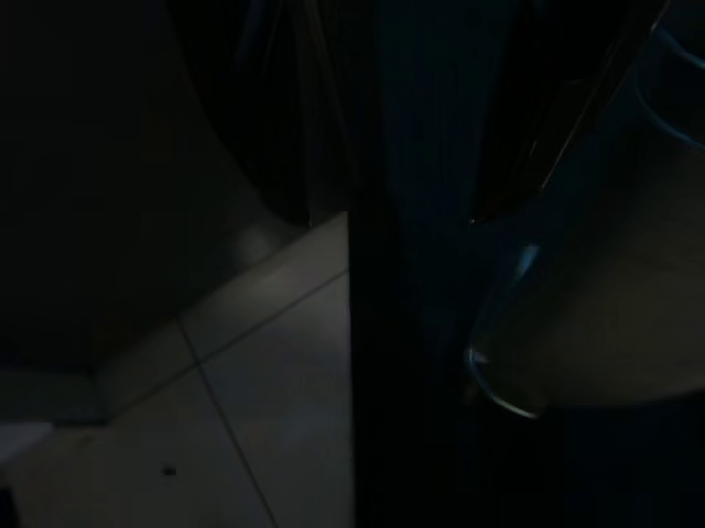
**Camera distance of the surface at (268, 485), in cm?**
~64.7 cm.

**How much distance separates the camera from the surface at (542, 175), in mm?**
~84 mm.

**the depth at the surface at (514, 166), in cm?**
~8.4 cm.

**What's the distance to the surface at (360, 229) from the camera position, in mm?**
~740 mm.

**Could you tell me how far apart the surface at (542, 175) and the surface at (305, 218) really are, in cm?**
~5.5 cm.

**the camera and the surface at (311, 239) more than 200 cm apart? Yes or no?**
No.

